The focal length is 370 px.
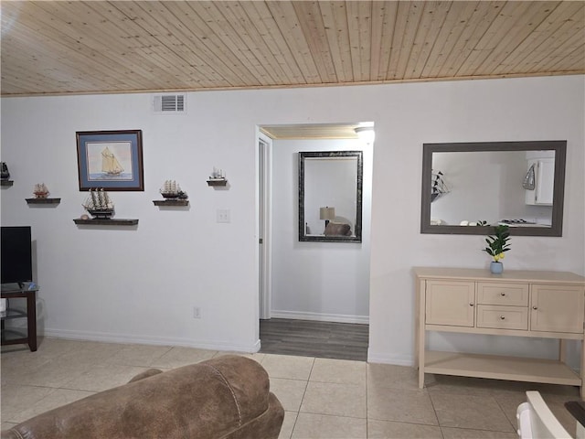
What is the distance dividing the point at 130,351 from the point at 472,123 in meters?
3.54

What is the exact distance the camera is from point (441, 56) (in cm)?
250

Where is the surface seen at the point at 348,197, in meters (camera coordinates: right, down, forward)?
(0.64, -0.26, 4.25)

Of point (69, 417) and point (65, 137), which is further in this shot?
point (65, 137)

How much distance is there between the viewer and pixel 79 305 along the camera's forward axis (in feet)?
12.0

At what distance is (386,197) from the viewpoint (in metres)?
3.14

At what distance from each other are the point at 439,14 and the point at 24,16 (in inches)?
86.2

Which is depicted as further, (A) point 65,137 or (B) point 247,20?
(A) point 65,137

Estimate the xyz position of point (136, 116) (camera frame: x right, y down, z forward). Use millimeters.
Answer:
(-1438, -949, 3439)

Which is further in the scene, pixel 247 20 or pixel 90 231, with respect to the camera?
pixel 90 231

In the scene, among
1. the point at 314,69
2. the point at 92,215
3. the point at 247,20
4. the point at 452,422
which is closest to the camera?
the point at 247,20

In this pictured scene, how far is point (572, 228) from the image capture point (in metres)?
2.88

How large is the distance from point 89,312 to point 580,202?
4405 mm

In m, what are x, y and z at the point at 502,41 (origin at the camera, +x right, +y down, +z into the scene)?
(1.26, -1.07, 2.24)

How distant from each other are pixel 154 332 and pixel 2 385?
116 centimetres

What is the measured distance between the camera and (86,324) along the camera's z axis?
367cm

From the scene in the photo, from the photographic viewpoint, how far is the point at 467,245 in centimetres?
302

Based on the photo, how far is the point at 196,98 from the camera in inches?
131

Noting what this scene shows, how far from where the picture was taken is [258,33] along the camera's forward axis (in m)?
2.15

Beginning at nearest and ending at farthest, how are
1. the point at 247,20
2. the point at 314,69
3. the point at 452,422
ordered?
1. the point at 247,20
2. the point at 452,422
3. the point at 314,69

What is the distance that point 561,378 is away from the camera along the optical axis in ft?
8.54

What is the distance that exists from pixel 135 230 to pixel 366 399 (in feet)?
8.14

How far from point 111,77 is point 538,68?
329cm
